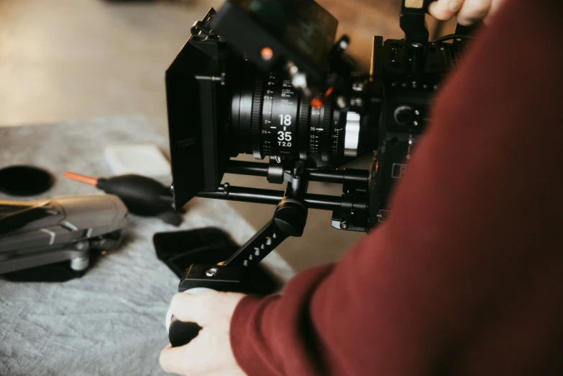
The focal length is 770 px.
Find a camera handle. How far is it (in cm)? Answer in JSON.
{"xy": [245, 255], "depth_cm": 87.1}
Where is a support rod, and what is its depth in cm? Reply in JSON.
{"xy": [270, 197], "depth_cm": 86.8}
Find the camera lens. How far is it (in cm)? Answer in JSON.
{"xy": [281, 119], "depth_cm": 79.9}
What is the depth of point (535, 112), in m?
0.52
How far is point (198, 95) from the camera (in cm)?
77.2
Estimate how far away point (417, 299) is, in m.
0.56
